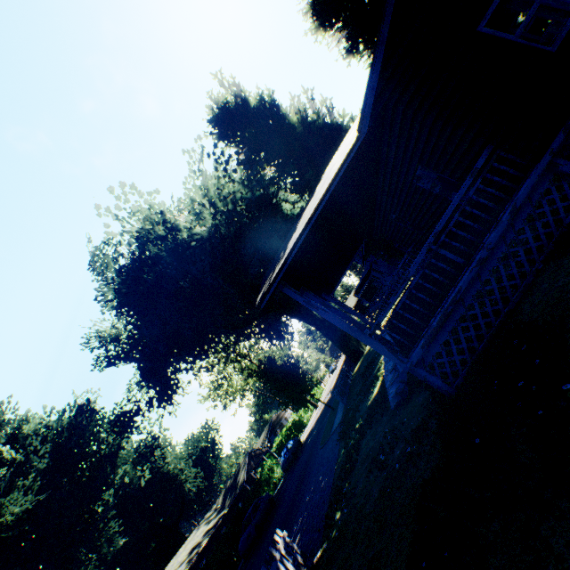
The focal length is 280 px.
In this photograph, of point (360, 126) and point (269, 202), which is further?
point (269, 202)

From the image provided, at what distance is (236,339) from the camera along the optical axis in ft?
111

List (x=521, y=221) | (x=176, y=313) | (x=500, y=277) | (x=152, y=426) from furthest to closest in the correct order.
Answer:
(x=152, y=426) > (x=176, y=313) > (x=500, y=277) > (x=521, y=221)

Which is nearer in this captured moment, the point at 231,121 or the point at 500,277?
the point at 500,277

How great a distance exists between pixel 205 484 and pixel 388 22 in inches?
2614

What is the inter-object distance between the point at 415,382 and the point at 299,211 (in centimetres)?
1992

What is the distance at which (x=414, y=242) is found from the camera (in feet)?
51.0

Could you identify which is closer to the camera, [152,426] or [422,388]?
[422,388]

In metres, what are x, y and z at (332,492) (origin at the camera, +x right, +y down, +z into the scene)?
(1.69, 7.36, 10.12)

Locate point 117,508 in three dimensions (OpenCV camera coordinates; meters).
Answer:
(-24.15, 32.10, 41.00)

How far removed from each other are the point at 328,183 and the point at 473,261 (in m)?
3.56

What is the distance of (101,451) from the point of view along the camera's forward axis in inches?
1131

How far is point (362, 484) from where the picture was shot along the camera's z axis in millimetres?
7828

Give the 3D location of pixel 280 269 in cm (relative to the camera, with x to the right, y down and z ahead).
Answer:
(-11, -35, 645)

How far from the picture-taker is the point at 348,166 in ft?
21.0

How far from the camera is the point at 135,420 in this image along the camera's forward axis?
28234 mm

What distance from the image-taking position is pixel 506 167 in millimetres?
5934

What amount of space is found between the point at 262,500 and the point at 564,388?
1049 inches

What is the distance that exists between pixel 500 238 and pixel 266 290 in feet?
16.5

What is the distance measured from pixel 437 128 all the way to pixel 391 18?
8.49 ft

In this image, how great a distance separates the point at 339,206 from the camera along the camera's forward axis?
26.5ft

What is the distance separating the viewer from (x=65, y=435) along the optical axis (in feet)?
88.0

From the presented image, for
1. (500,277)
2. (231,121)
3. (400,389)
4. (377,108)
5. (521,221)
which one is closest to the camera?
(521,221)
